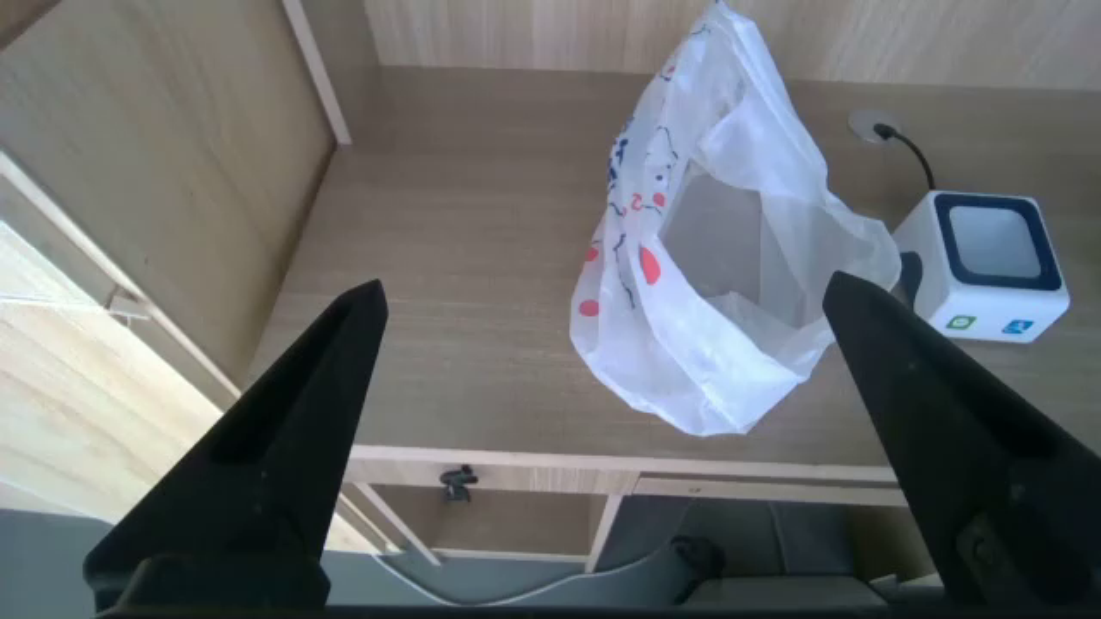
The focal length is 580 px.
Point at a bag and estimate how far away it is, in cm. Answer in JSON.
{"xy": [728, 232], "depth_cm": 52.3}
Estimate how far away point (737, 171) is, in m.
0.539
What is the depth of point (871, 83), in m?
0.664
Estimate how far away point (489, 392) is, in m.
0.440
